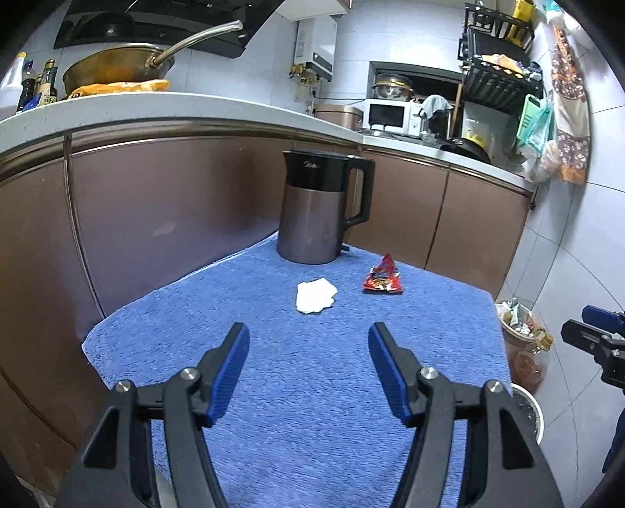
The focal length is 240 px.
1. Hey, how wide's the white tissue, in metres?
approx. 0.071 metres
2. Tell which is farther away: the red snack wrapper or the microwave.
the microwave
